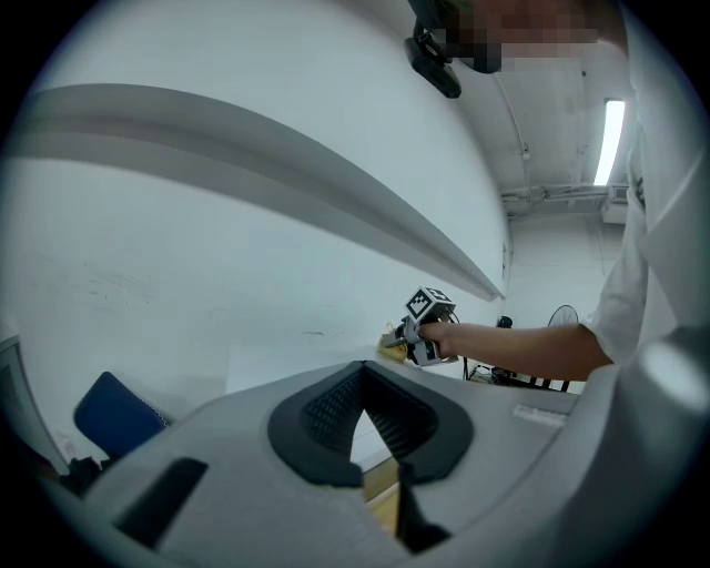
Question: depth from camera for the spot at pixel (250, 146)
Options: 21.8 cm | 35.1 cm | 56.7 cm
Answer: 35.1 cm

Question: please estimate depth for the spot at pixel (290, 305)
Options: 173.1 cm | 49.6 cm | 323.3 cm | 92.6 cm
Answer: 49.6 cm

Question: Tell me the distance from the viewpoint to the spot at pixel (211, 276).
Options: 19.6 cm | 66.4 cm | 36.1 cm | 10.7 cm
Answer: 36.1 cm

Question: Relative to the camera, is the spot at pixel (208, 285) nearer than the spot at pixel (458, 262)?
Options: Yes | No
Answer: Yes

